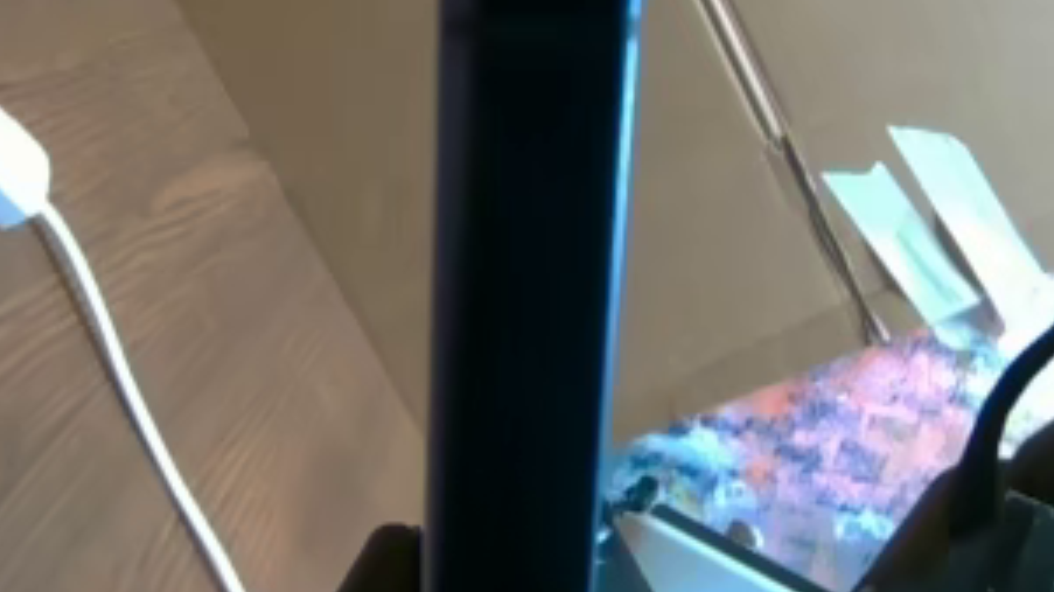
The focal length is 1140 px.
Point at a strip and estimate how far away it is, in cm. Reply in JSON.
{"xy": [870, 194], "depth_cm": 102.5}
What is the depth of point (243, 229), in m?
0.973
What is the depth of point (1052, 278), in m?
1.022
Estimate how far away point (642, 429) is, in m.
1.117
